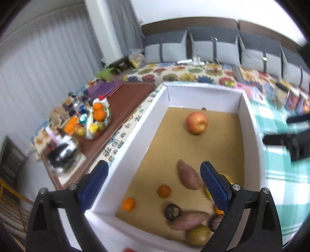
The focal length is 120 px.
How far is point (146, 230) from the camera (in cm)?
19.6
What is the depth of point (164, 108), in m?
0.441
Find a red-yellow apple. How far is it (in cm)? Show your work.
Position in the image: (197, 122)
Edge pixels: (194, 111), (199, 134)
Apparent span = √((199 − 194)² + (134 − 111)²) = 24 px
Real span ≈ 6.8 cm
Depth = focal length × real span / apparent span = 120 × 6.8 / 24 = 34.0 cm
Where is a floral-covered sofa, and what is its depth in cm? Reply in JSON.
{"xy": [193, 71], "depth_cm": 91.8}
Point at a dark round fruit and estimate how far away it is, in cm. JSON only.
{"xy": [173, 211], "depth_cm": 20.1}
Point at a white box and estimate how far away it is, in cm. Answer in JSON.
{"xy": [135, 135], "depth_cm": 28.7}
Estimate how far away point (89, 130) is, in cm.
51.9
